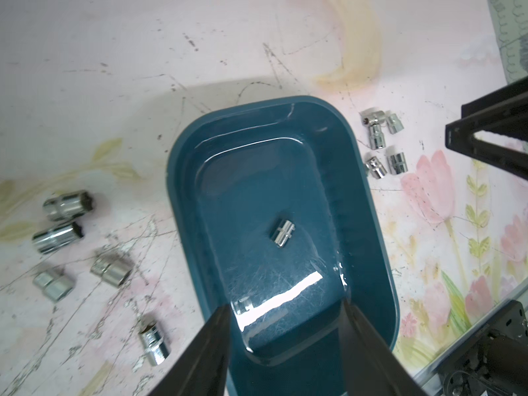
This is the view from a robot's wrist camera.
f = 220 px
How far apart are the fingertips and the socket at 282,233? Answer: 13.9 centimetres from the fingertips.
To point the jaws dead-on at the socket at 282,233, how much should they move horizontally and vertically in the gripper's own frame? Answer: Move 0.4 centimetres to the left and 5.3 centimetres down.
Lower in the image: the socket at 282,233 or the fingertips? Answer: In the image, the fingertips appear lower than the socket at 282,233.
